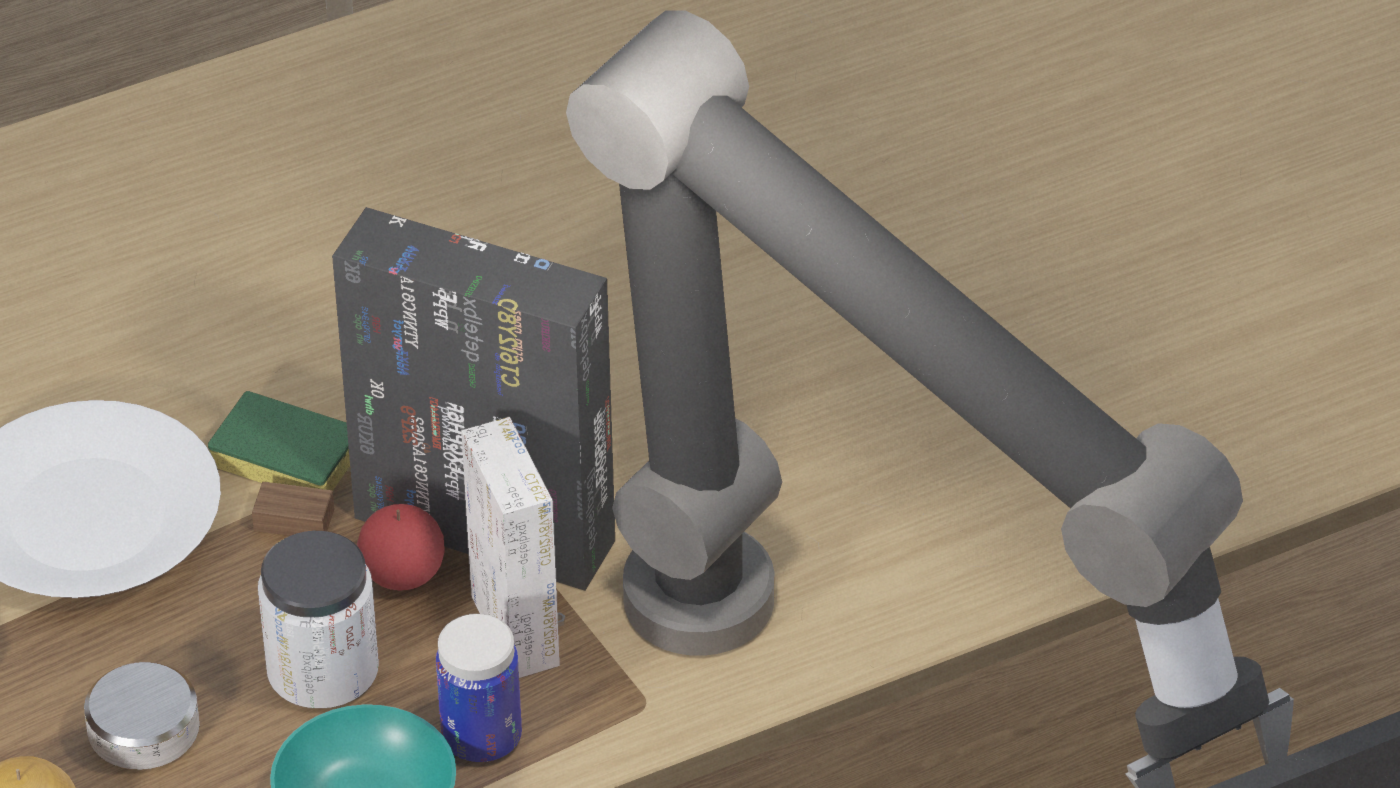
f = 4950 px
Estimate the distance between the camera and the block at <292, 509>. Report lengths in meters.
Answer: 3.90
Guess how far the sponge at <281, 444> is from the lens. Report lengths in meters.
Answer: 3.95
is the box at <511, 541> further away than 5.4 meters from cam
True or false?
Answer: False.
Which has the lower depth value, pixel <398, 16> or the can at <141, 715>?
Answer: can at <141, 715>
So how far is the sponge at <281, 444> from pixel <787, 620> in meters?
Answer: 0.44
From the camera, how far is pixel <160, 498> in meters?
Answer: 3.94
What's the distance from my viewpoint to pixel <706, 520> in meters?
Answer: 3.72
